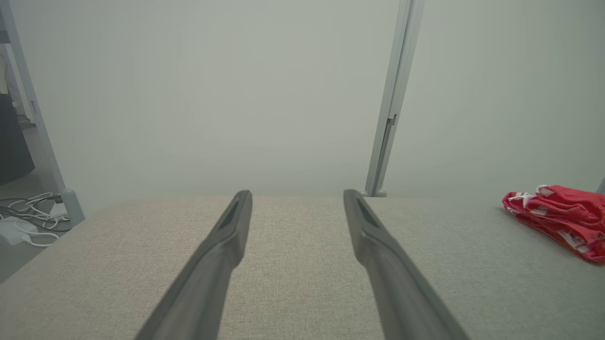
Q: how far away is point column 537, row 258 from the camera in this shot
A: 0.310m
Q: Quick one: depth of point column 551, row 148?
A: 0.790m
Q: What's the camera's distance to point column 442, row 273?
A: 0.276m
